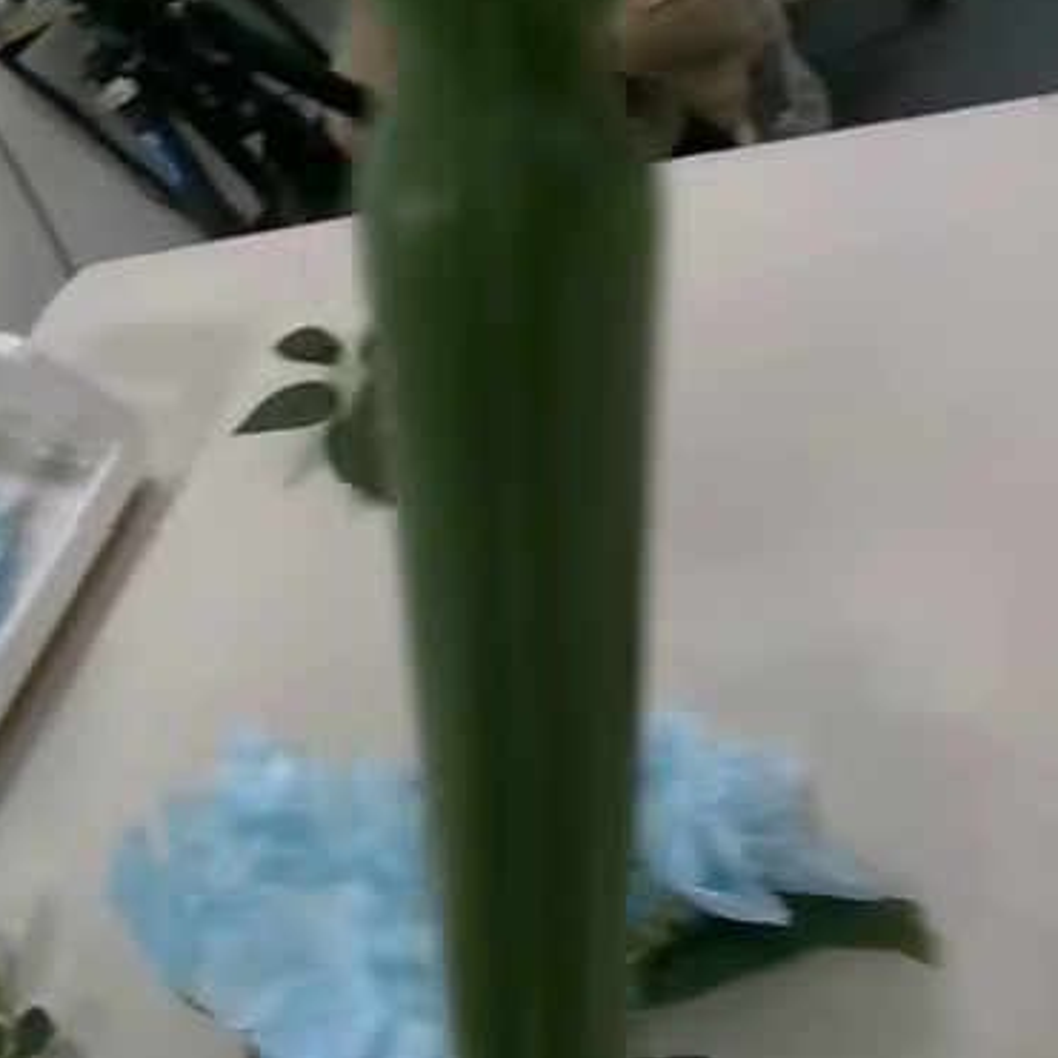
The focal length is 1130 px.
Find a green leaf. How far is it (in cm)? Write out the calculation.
Location: (301, 404)
Opposite edges: (247, 419), (338, 396)
Size in the image = √((338 - 247)² + (419 - 396)²) = 94 px
Real size ≈ 5.1 cm
Depth = focal length · real size / size in the image = 1130 · 5.1 / 94 = 61.3 cm
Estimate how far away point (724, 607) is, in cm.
40.2
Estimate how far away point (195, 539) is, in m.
0.65
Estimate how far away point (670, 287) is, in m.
0.50
